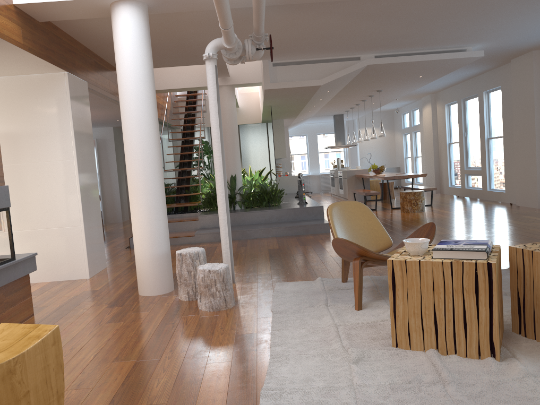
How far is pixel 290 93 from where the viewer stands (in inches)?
307

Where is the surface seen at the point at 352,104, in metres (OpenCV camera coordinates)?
(2.16, -2.54, 12.26)

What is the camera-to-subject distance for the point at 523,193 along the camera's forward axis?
8623 millimetres

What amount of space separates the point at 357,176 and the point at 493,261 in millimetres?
9921

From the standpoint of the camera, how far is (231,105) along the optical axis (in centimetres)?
835

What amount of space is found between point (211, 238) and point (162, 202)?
2.99 meters

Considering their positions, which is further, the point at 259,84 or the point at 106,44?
the point at 259,84

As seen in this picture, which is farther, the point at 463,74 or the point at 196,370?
the point at 463,74

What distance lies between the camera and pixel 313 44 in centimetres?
644

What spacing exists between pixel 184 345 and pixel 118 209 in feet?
30.3

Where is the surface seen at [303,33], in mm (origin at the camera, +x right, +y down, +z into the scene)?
(417, -2108, 5878)

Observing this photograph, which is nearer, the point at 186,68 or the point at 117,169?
the point at 186,68

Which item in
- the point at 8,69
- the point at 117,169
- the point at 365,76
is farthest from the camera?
the point at 117,169

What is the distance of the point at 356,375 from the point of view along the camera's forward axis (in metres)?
2.33

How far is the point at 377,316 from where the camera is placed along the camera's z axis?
3.24m

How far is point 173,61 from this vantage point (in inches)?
269

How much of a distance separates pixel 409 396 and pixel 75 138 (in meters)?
4.40

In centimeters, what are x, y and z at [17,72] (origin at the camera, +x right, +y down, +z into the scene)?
(-266, -136, 495)

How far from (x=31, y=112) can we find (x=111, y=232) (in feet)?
16.0

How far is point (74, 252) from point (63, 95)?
5.63 feet

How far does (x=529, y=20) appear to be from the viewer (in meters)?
6.07

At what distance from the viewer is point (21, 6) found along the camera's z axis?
406 cm

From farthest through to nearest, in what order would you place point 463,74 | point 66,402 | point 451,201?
point 451,201 → point 463,74 → point 66,402
